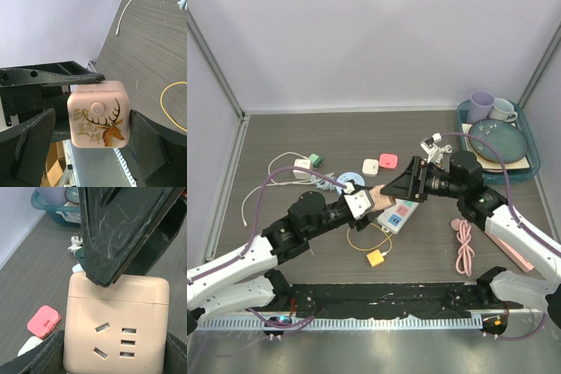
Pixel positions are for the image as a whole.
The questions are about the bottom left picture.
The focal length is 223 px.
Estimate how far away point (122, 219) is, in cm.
9.7
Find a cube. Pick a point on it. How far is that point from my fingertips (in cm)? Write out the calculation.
Where the fingertips would meet: at (113, 335), depth ~ 14.9 cm
Cube: at (115, 330), depth ~ 11.8 cm
Forward = object depth - fingertip depth = 11.8 - 14.9 = -3.1 cm
Right of the fingertips ~ 0.2 cm
Down from the fingertips ~ -0.7 cm
Distance = sqrt(forward**2 + right**2 + down**2) = sqrt((-3.1)**2 + 0.2**2 + (-0.7)**2) = 3.2 cm
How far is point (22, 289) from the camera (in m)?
0.56
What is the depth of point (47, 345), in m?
0.11
